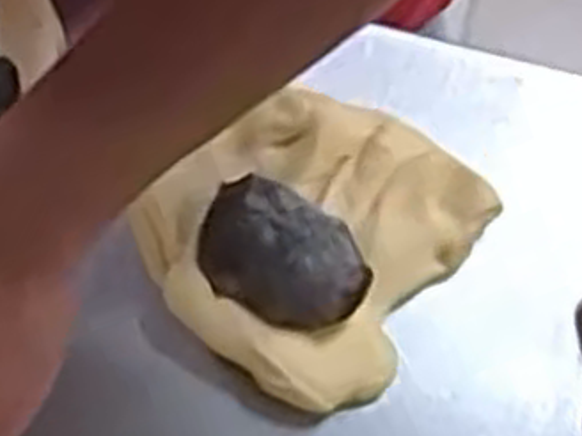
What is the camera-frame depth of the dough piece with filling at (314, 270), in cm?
54.4
